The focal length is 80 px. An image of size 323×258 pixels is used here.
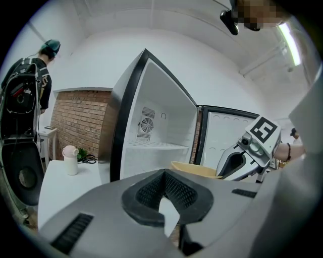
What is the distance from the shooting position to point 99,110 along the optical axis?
79.9 centimetres

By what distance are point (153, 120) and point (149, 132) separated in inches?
3.10

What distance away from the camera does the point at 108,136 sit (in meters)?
0.161

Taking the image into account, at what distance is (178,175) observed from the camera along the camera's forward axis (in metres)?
0.088

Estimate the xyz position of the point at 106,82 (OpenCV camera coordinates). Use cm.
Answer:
(-67.8, -57.1, 71.2)

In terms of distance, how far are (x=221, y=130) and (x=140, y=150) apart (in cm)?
45.9

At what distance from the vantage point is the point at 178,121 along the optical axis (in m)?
0.493

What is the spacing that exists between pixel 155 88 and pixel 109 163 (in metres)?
0.295

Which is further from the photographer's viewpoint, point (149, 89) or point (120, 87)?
point (149, 89)

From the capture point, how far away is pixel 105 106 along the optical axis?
0.811m

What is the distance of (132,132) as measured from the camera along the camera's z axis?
36.7 centimetres

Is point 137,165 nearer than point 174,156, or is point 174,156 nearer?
point 137,165

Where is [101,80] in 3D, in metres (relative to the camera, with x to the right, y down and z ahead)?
(-0.757, -0.615, 0.704)

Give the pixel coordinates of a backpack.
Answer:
[28,85]

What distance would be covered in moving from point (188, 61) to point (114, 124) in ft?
4.293

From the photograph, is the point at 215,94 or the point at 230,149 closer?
the point at 230,149

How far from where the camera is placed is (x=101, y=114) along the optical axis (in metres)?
0.800

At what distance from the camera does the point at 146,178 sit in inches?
3.32
